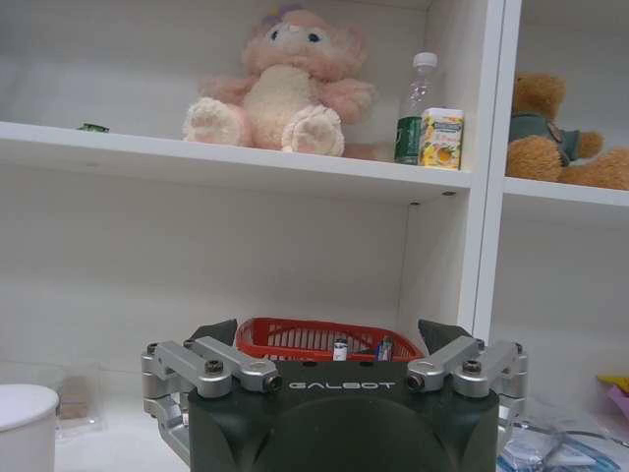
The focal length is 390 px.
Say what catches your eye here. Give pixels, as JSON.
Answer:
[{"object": "red basket", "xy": [329, 340]}]

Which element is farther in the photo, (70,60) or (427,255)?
(70,60)

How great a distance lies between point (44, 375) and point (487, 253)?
668 millimetres

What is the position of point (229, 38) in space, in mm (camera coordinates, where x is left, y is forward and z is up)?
(137, 648, 340)

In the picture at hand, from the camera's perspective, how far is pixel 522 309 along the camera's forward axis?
675mm

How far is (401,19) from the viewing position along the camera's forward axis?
664 mm

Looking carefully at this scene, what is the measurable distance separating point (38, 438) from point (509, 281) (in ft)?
2.239

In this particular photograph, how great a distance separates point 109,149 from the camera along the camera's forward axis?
40.9cm

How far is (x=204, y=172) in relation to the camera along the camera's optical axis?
499 mm

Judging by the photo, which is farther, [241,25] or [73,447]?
[241,25]

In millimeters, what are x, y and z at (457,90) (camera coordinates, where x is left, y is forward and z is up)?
(-189, 492, 191)

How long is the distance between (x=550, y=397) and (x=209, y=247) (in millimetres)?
655

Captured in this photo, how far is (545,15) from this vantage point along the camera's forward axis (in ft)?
2.112

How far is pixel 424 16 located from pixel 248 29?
0.307m

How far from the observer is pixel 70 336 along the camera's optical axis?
64.2cm

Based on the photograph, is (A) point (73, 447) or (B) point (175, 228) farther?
(B) point (175, 228)

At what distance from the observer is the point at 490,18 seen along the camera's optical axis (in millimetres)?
428

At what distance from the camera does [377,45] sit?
2.171 feet
